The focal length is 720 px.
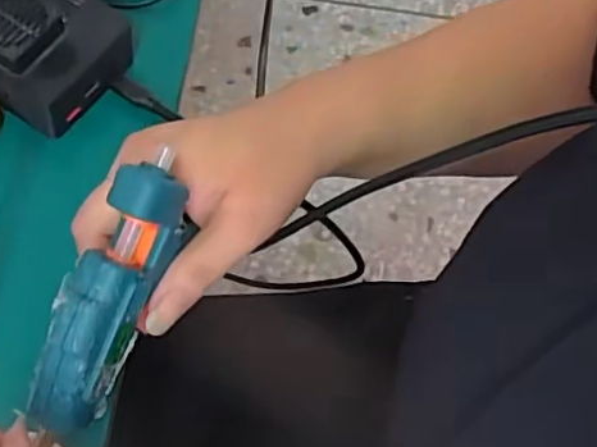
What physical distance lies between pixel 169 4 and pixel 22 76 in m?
0.112

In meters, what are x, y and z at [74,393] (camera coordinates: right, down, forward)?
(-0.087, 0.066, 0.268)

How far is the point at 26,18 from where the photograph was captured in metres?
0.357

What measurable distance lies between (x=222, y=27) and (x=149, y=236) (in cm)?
114.2

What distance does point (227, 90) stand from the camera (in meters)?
1.295

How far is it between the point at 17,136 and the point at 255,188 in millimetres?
153

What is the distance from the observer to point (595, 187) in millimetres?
236

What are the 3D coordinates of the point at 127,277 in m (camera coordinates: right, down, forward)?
(-0.066, 0.021, 0.269)

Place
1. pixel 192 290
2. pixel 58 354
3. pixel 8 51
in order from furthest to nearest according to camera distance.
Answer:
pixel 8 51, pixel 192 290, pixel 58 354

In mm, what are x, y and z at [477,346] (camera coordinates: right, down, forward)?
(53, 38, 231)

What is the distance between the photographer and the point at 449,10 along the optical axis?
1.453 metres

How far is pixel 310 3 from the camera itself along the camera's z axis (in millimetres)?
1408

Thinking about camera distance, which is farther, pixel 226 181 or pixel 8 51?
pixel 8 51

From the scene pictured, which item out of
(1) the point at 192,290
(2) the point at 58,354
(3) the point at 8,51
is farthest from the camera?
(3) the point at 8,51

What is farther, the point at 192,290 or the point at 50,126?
the point at 50,126

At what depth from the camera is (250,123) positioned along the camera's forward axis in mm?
325

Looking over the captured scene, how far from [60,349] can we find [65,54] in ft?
0.576

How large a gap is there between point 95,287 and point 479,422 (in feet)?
0.461

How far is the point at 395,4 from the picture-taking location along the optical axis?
1.440 meters

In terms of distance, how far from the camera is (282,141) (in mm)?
324

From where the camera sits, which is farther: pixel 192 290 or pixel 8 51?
pixel 8 51

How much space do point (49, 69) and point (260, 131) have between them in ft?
0.406

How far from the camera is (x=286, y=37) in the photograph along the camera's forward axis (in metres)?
1.375
